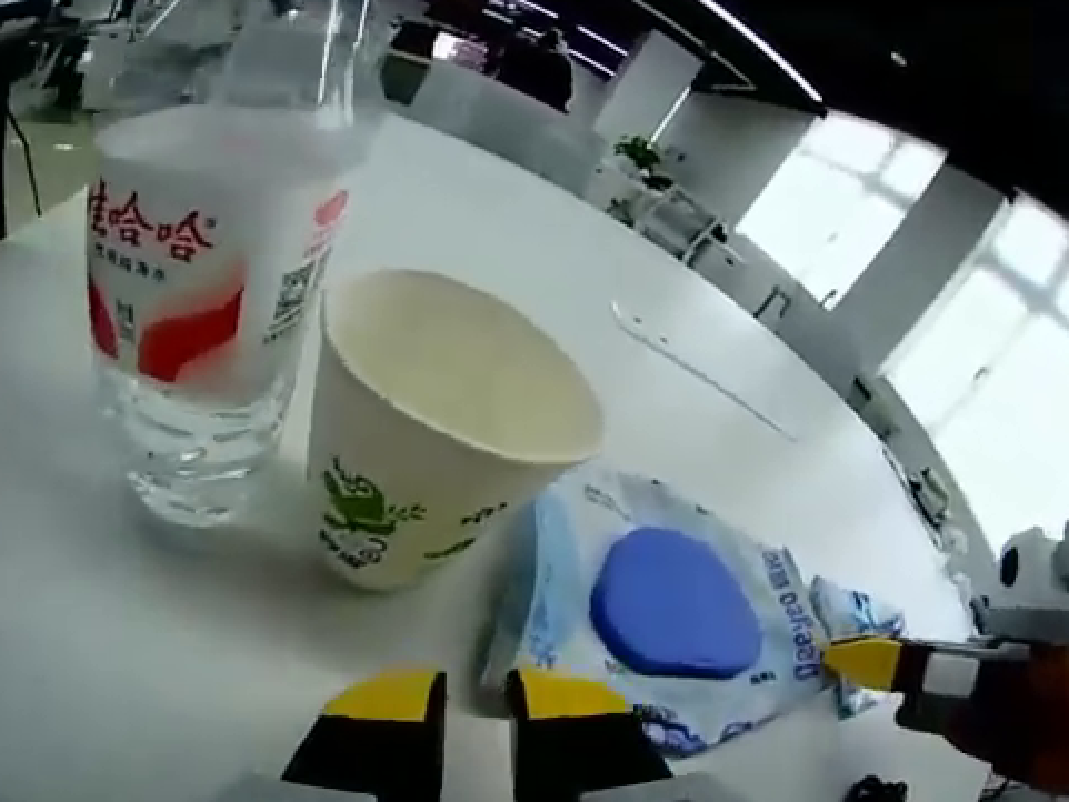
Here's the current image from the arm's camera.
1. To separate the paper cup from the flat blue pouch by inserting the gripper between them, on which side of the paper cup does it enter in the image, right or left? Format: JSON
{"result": "right"}
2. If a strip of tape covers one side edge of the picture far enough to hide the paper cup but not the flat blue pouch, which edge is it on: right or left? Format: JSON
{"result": "left"}
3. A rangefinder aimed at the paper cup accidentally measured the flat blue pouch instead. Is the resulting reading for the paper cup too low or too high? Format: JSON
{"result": "too high"}
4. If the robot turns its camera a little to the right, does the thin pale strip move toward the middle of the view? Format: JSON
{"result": "yes"}
